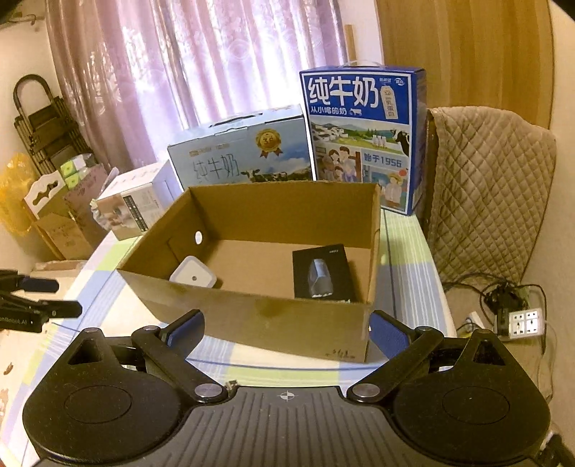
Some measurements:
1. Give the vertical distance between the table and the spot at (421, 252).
about 0.0 centimeters
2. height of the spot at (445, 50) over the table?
about 31.7 centimeters
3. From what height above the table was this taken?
about 32.1 centimeters
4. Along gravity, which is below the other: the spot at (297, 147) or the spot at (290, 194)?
the spot at (290, 194)
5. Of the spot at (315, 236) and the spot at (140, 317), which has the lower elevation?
the spot at (140, 317)
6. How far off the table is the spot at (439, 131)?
about 14.5 centimeters
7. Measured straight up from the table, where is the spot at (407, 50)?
about 30.8 centimeters
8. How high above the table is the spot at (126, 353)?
about 25.3 centimeters
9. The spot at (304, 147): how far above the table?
about 13.5 centimeters
